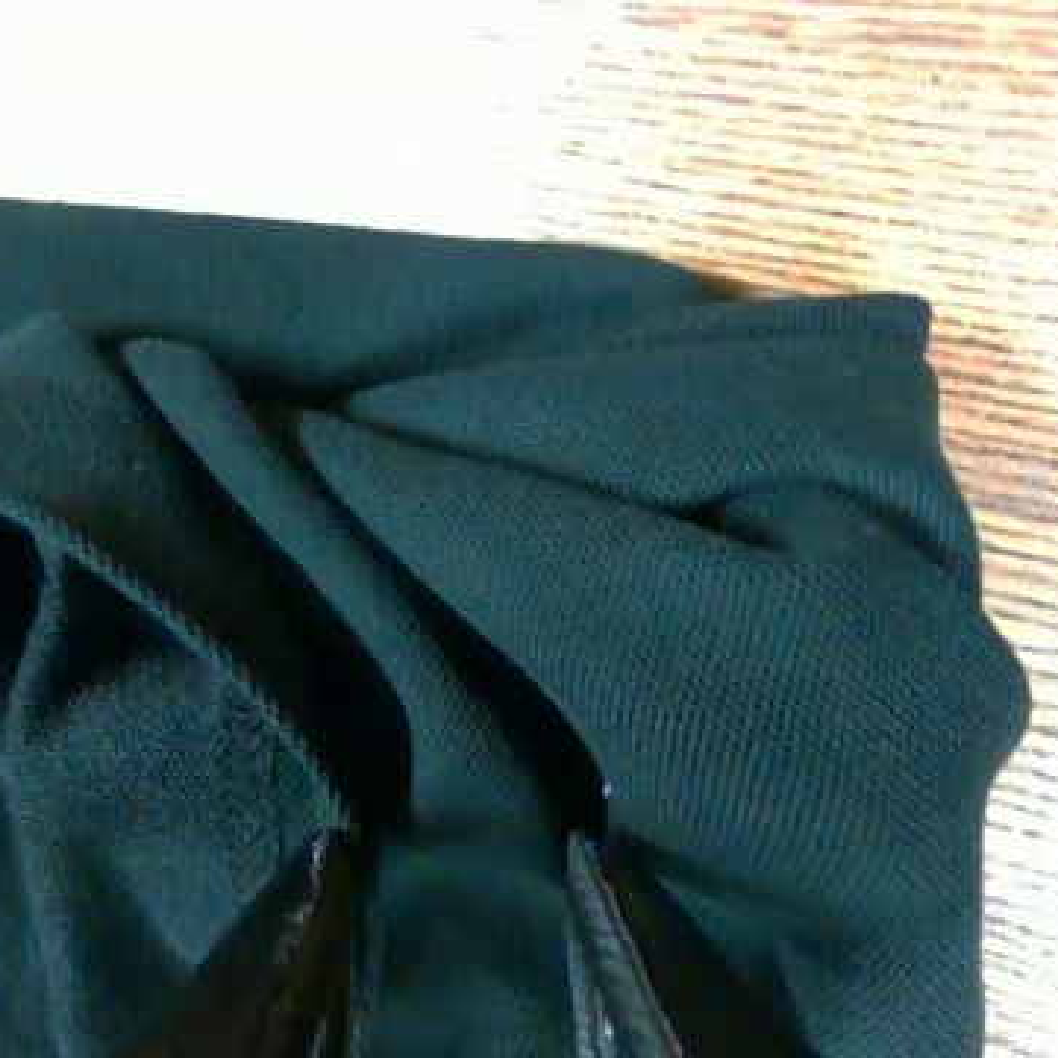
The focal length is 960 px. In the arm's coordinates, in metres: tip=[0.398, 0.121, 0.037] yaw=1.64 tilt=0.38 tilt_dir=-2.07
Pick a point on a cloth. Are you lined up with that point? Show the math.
Cloth: pixel (142, 542)
Going straight down, the gripper lands at: (497, 847)
Error right in the picture: about -0.041 m
Error up in the picture: about 0.030 m
Picture right, in the arm's axes = (cos(yaw), sin(yaw)) = (cos(1.64), sin(1.64)) = (-0.069, 0.998)
Picture up, in the arm's axes = (-sin(yaw), cos(yaw)) = (-0.998, -0.069)
Move = error right * picture right + error up * picture up = -0.041 * (-0.069, 0.998) + 0.030 * (-0.998, -0.069) = (-0.027, -0.043) m
Goal = tip + move = (0.398, 0.121) + (-0.027, -0.043) = (0.371, 0.078) m
Distance to move = sqrt((-0.027)^2 + (-0.043)^2) = 0.051 m
Lined up (within 0.02 m)? 0.051 >= 0.02, so no
